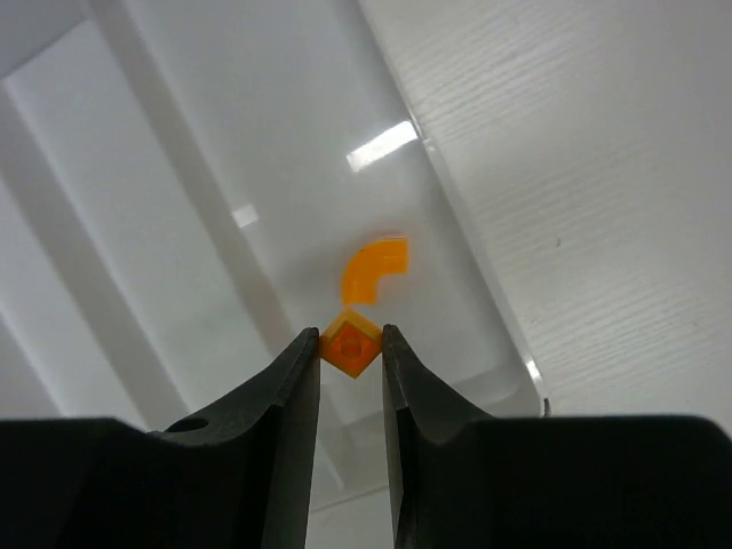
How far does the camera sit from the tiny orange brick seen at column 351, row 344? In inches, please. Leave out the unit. 5.5
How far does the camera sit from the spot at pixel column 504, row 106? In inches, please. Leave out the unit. 7.7
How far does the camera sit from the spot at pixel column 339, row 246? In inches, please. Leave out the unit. 8.7
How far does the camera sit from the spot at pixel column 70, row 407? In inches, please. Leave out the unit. 10.6
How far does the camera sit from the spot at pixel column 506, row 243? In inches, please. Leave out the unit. 8.2
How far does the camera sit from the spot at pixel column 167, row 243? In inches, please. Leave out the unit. 9.2
